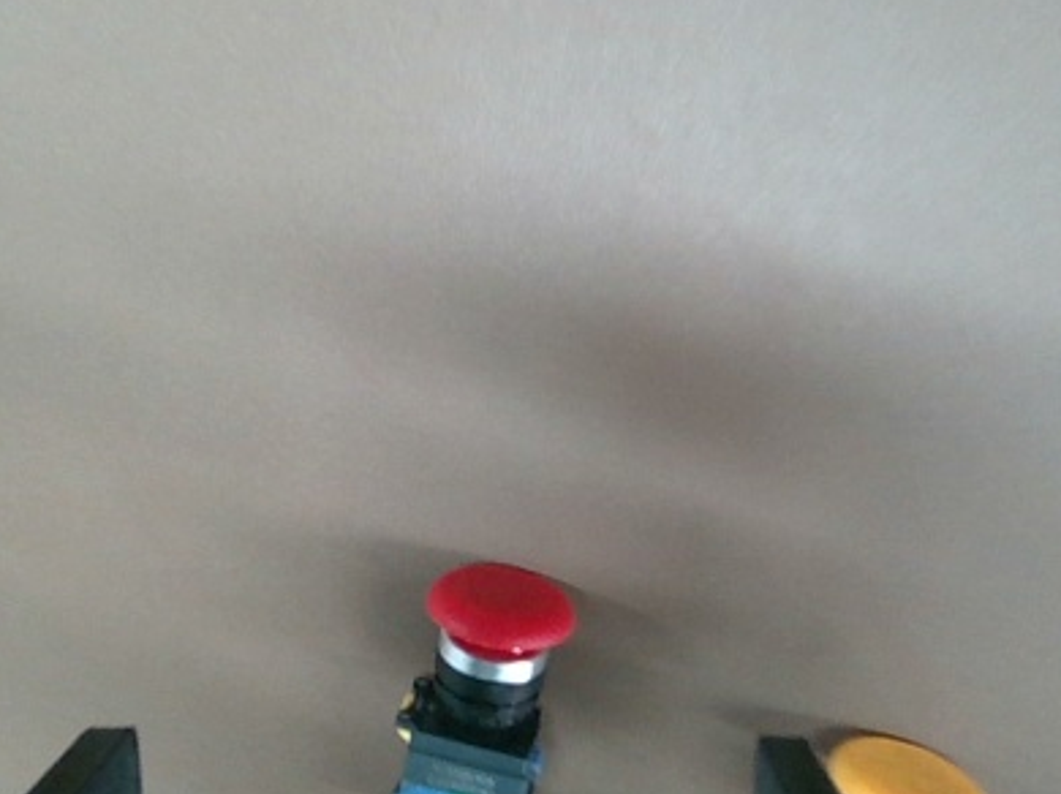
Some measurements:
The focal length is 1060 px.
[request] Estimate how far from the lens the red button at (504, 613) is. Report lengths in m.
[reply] 0.268 m
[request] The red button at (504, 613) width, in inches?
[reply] 1.5 in
